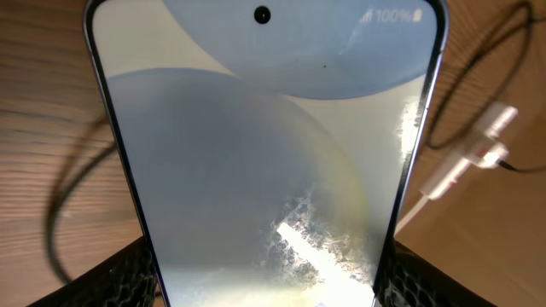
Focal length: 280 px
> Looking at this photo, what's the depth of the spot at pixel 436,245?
88.2 cm.
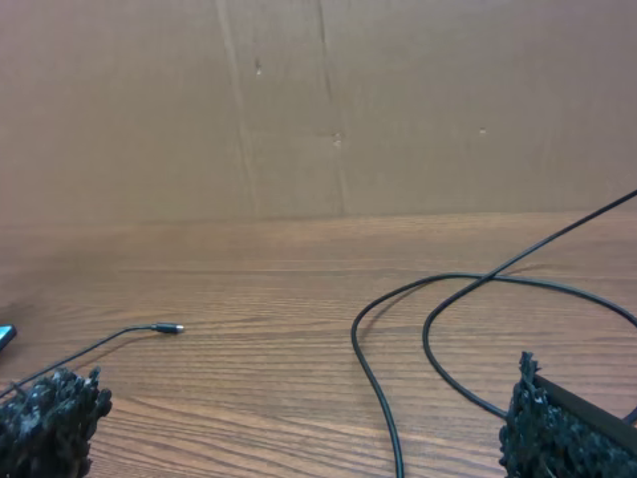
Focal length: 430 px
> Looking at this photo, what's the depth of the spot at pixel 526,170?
56.3 cm.
